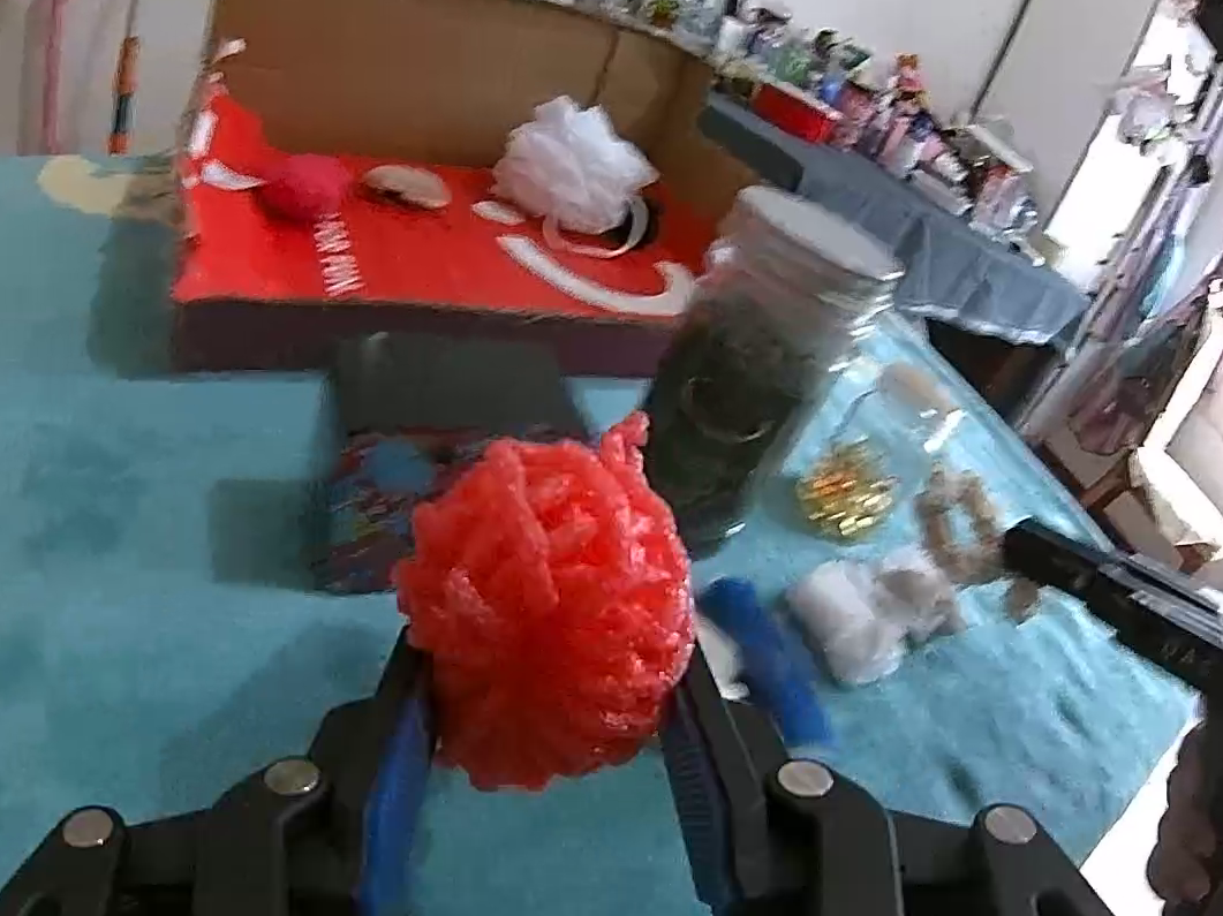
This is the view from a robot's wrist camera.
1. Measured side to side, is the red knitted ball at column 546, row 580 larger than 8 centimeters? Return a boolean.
false
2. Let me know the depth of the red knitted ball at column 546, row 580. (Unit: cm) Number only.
9.6
